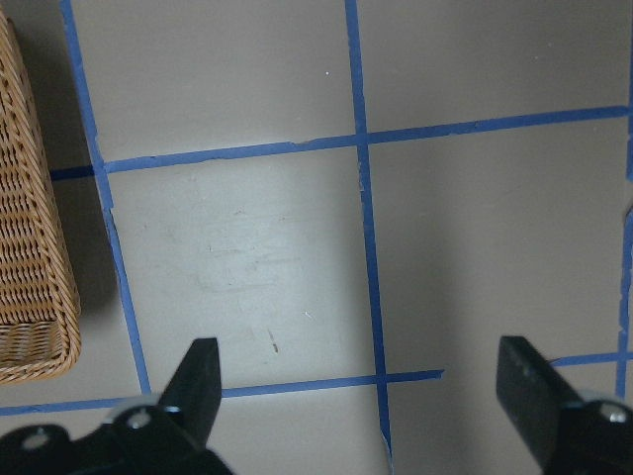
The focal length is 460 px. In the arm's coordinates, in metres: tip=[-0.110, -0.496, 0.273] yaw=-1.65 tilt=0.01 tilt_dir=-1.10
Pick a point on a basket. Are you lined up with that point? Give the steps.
Basket: pixel (31, 248)
Where the gripper would land: (341, 218)
Gap right in the image ≈ -0.281 m
Gap up in the image ≈ -0.020 m
Image right, in the arm's axes = (cos(yaw), sin(yaw)) = (cos(-1.65), sin(-1.65)) = (-0.079, -0.997)
Image up, in the arm's axes = (-sin(yaw), cos(yaw)) = (0.997, -0.079)
Move = gap right × image right + gap up × image up = -0.281 × (-0.079, -0.997) + (-0.020) × (0.997, -0.079) = (0.002, 0.282) m
New position = tip + move = (-0.110, -0.496) + (0.002, 0.282) = (-0.108, -0.214) m
Distance to move = √(0.002² + 0.282²) = 0.282 m
Lined up (within 0.02 m)? 0.282 ≥ 0.02, so no
